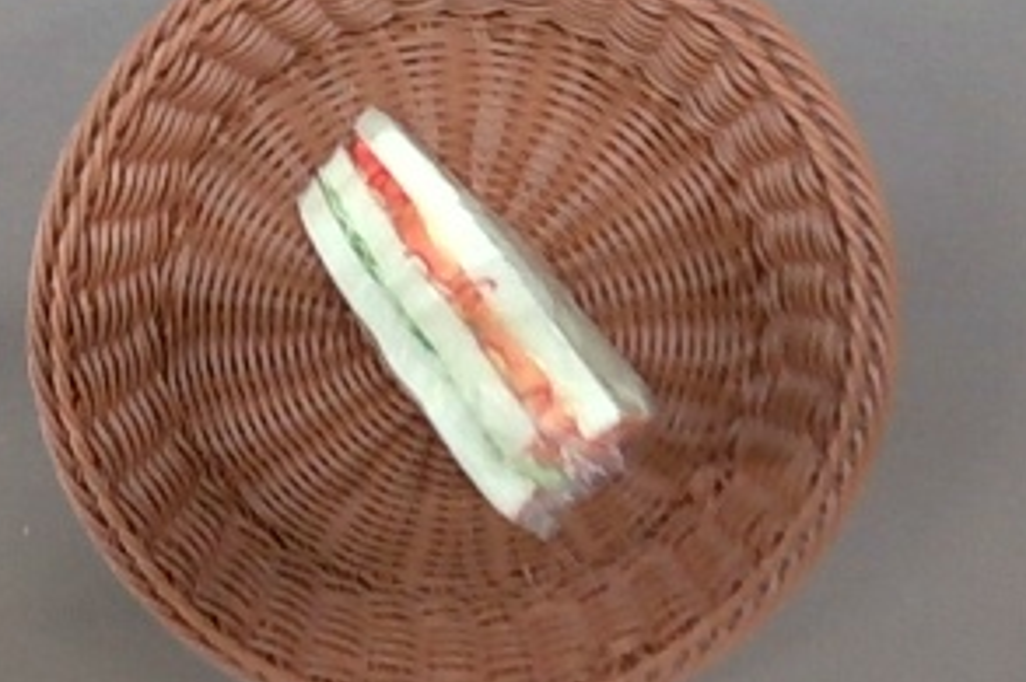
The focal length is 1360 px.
to get centred horizontally in the frame, the round reddish-brown wicker basket at (152, 442) needs to go right.
In this photo, the way the round reddish-brown wicker basket at (152, 442) must go, left or right, to reach the sandwich at (467, 320) is right.
In this shot, the vertical image direction of the round reddish-brown wicker basket at (152, 442) with respect to the sandwich at (467, 320) is down.
